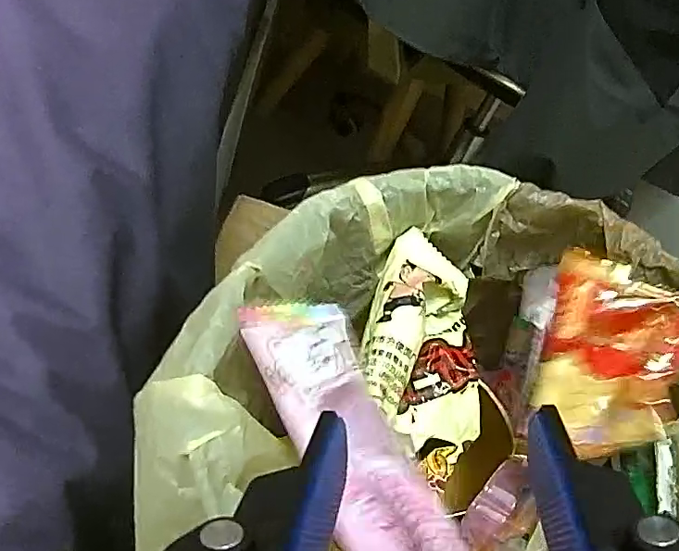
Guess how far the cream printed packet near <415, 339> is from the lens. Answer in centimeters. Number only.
21.1
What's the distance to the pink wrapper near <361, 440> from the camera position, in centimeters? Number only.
16.5
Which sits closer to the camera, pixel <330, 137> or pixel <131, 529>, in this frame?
pixel <131, 529>
